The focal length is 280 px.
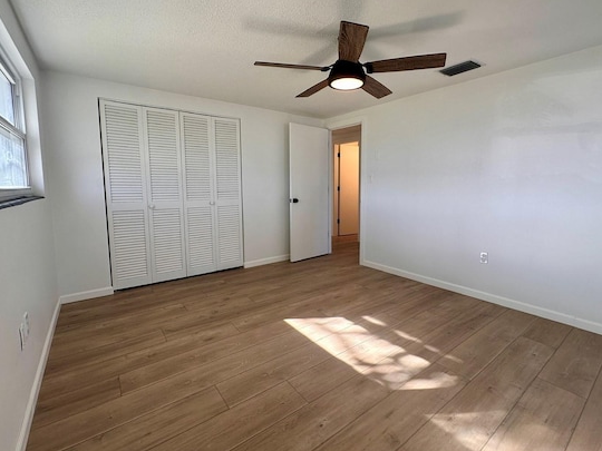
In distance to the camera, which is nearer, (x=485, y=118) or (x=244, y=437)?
(x=244, y=437)

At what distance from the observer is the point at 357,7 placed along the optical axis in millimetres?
1653

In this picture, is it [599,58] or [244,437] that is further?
[599,58]

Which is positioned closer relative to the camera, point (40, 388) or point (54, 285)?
point (40, 388)

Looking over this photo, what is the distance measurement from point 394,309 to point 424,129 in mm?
2121

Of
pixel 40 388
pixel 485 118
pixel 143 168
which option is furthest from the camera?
pixel 143 168

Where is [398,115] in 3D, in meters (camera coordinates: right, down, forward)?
(1.27, -1.44, 3.51)

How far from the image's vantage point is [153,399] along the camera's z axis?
68.0 inches

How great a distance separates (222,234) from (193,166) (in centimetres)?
98

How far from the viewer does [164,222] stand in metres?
3.56

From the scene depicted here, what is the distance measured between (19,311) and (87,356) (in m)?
0.73

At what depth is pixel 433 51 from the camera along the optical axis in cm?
218

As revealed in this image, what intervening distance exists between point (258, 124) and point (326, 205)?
5.53ft

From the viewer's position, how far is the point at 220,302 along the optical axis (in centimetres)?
303

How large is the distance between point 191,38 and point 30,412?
2.49 metres

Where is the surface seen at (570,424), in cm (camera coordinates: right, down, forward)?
(139, 103, 142)

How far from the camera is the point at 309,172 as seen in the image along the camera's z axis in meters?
4.49

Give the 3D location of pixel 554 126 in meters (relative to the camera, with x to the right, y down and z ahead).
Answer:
(2.22, -0.87, 2.28)

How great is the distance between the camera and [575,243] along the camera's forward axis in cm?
228

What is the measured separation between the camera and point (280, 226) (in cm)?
452

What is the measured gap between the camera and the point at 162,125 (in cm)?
340

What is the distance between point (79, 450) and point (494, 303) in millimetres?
3334

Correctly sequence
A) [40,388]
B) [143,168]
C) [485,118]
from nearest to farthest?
[40,388] → [485,118] → [143,168]
